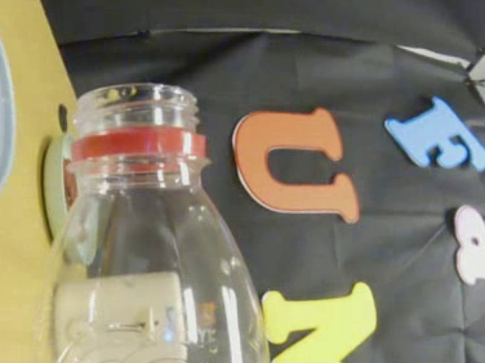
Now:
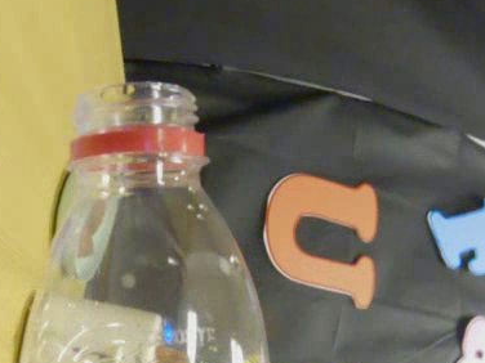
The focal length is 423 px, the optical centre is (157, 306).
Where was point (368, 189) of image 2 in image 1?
[322, 112]
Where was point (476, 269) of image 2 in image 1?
[446, 163]
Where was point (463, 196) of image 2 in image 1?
[412, 100]
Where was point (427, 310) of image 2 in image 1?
[413, 211]
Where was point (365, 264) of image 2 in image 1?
[342, 181]
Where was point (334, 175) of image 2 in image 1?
[287, 106]
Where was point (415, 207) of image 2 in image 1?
[371, 119]
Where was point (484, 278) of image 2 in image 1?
[455, 170]
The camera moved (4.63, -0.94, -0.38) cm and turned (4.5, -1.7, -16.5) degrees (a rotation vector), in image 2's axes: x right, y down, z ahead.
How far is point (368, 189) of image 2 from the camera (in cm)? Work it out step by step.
In image 1: (322, 112)
Lens distortion: too large to triangulate
Estimated depth ≈ 94.0 cm
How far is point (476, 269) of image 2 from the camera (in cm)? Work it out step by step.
In image 1: (446, 163)
Lens distortion: too large to triangulate
Estimated depth ≈ 95.4 cm
